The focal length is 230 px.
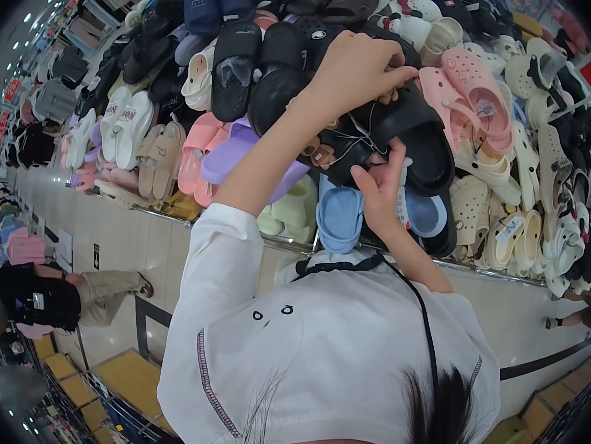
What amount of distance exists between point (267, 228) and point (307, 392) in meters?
0.547

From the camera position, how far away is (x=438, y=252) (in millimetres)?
439

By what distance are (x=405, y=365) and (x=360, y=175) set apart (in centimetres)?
20.5

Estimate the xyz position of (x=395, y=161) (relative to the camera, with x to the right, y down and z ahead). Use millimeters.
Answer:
(115, -70, 236)

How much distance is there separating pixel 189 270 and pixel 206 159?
0.975ft

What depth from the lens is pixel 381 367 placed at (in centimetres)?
17.0

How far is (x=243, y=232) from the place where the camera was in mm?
268

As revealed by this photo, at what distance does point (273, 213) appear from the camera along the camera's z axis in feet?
1.820

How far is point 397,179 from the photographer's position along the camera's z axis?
0.248 metres

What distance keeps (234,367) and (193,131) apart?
587 mm

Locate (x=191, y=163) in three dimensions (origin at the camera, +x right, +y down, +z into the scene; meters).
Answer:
(-0.287, -0.162, 0.569)

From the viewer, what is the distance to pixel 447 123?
1.018ft

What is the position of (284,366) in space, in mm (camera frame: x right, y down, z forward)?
(-9, 123, 166)

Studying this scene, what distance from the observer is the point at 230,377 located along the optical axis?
0.479 ft

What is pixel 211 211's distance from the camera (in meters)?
0.273

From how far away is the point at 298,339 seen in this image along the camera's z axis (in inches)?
7.62
